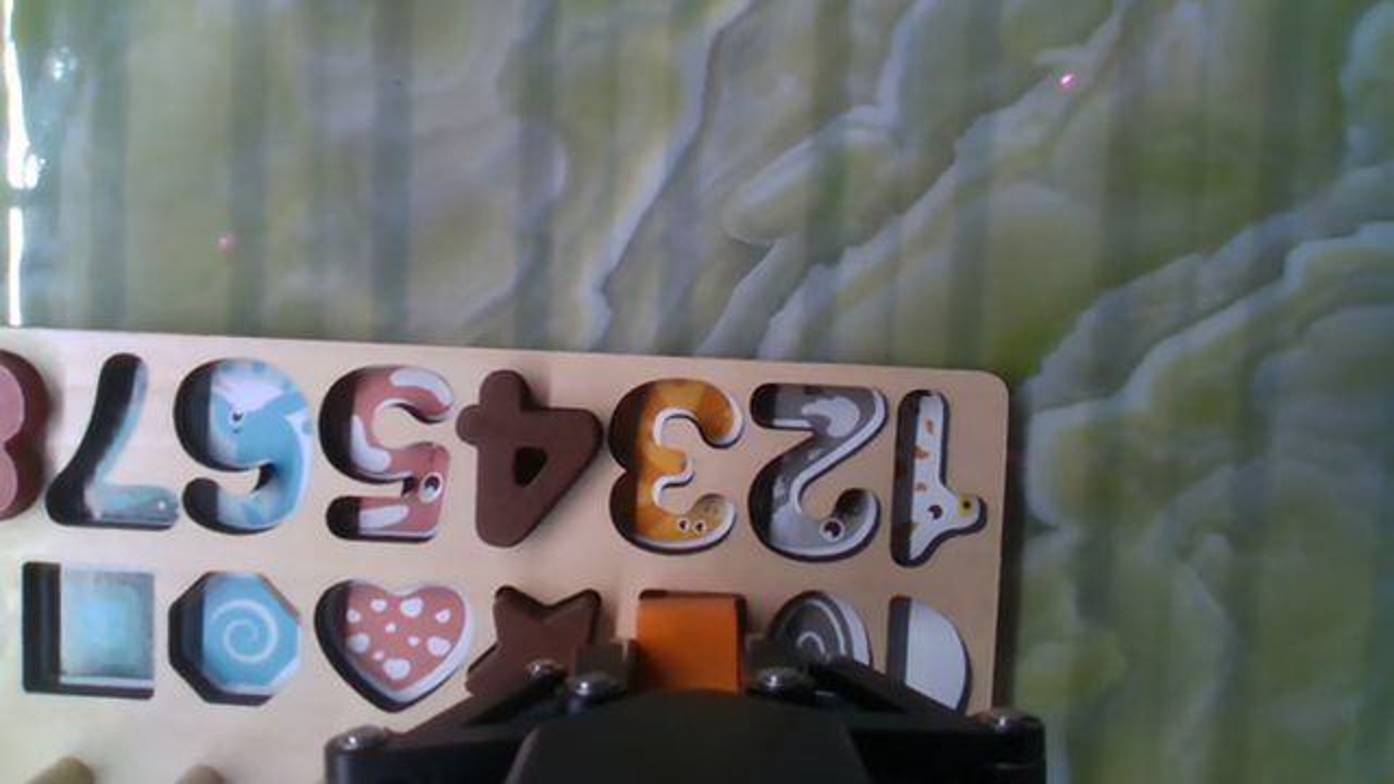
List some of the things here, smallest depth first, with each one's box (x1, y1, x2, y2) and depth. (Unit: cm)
- red number eight piece: [0, 351, 48, 520]; 26.4 cm
- brown star piece: [466, 586, 601, 695]; 26.5 cm
- brown number four piece: [457, 370, 601, 547]; 26.6 cm
- red number eight piece: [320, 366, 453, 540]; 27.3 cm
- wooden number puzzle board: [0, 329, 1008, 784]; 28.0 cm

